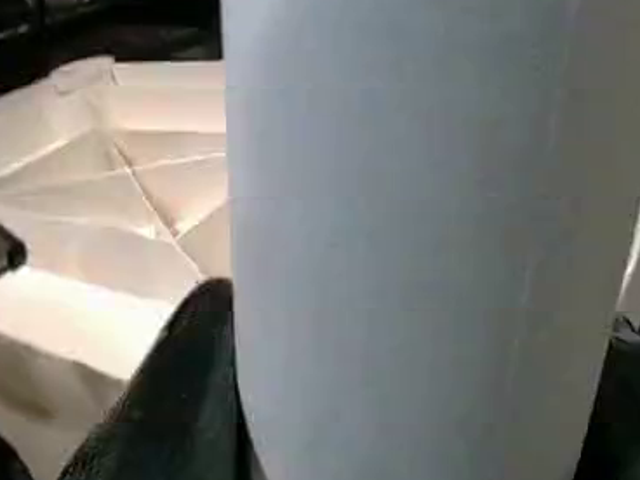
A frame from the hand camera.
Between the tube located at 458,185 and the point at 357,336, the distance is 1.5 centimetres.
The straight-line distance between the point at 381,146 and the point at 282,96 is 0.9 centimetres.
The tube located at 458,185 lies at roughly 5.0 centimetres from the camera.
